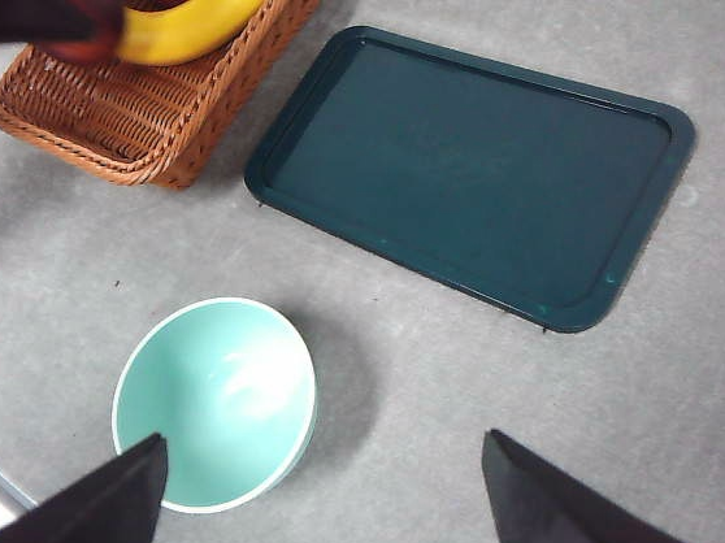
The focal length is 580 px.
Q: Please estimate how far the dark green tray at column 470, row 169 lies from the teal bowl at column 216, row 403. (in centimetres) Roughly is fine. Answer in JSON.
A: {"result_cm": 23}
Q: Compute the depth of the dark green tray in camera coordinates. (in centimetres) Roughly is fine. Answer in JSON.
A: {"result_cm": 39}
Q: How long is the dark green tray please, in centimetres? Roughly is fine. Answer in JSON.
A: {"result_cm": 27}
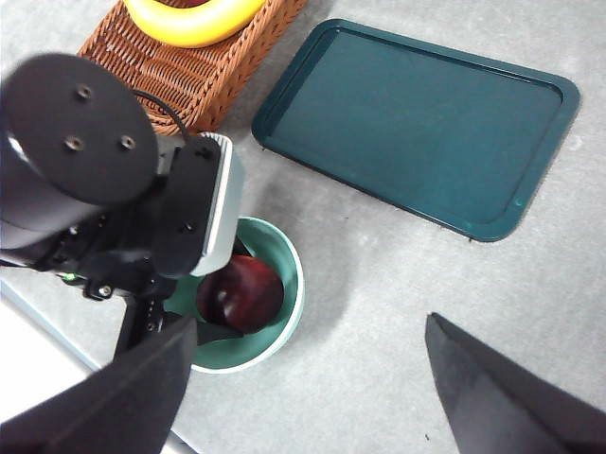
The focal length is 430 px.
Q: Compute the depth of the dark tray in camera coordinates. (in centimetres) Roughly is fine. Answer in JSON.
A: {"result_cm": 39}
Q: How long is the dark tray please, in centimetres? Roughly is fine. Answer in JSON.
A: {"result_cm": 27}
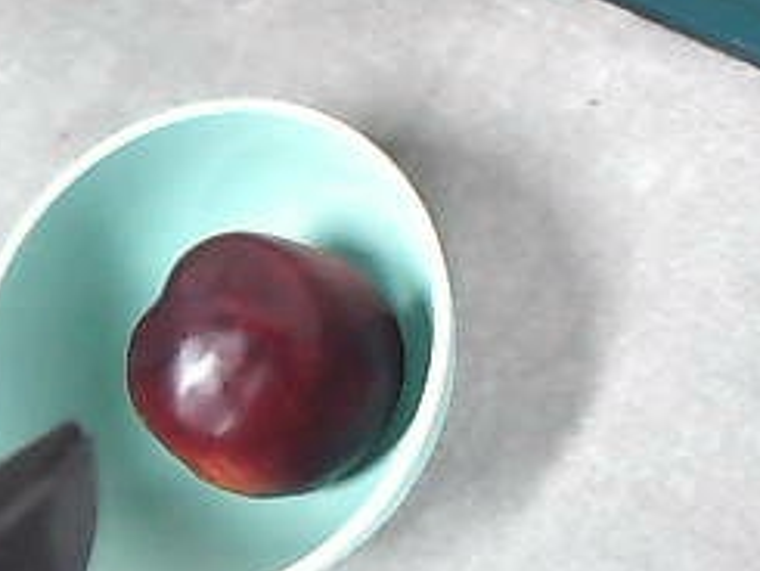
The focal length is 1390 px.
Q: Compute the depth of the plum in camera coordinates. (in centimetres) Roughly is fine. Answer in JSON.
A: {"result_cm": 31}
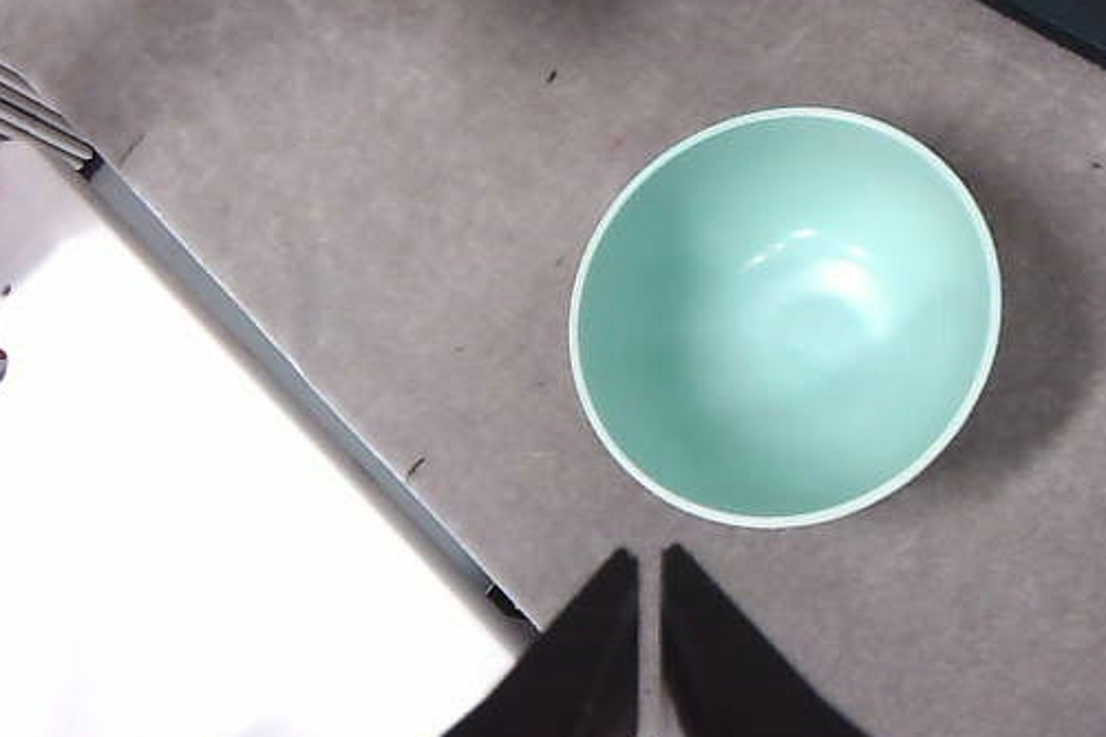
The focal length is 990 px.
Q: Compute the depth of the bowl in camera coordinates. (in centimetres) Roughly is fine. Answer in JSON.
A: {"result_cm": 32}
